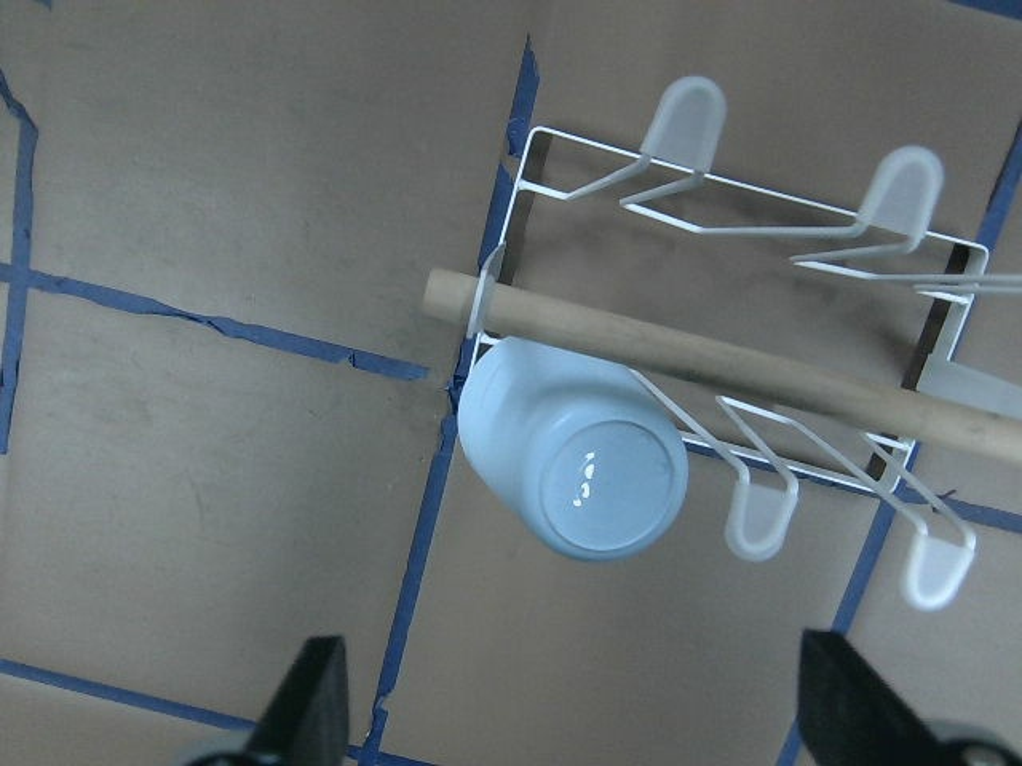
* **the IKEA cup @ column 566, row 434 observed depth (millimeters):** 229
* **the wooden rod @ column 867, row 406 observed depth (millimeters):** 207
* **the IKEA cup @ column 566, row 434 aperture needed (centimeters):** 5.9
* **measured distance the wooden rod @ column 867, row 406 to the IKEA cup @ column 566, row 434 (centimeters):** 8.7
